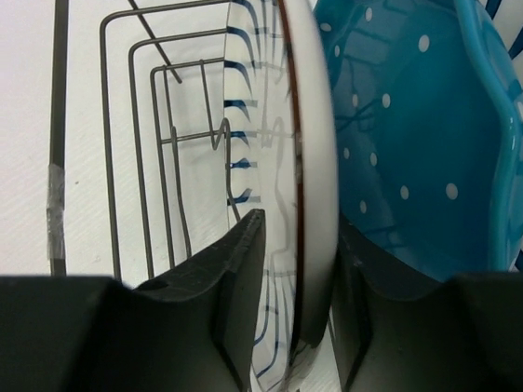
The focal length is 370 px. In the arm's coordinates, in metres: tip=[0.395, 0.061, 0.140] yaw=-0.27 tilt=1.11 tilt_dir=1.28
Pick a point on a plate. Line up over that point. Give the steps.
Plate: pixel (301, 189)
Spot straight below the gripper: (294, 218)
Offset right in the picture ≈ 0.000 m
Offset up in the picture ≈ 0.002 m
Picture right, in the arm's axes = (cos(yaw), sin(yaw)) = (cos(-0.27), sin(-0.27)) = (0.964, -0.267)
Picture up, in the arm's axes = (-sin(yaw), cos(yaw)) = (0.267, 0.964)
Move = offset right * picture right + offset up * picture up = 0.000 * (0.964, -0.267) + 0.002 * (0.267, 0.964) = (0.001, 0.002) m
Target = tip + move = (0.395, 0.061) + (0.001, 0.002) = (0.396, 0.063) m
Distance to move = sqrt(0.001^2 + 0.002^2) = 0.002 m
Already lined up (within 0.02 m)? 0.002 < 0.02, so yes
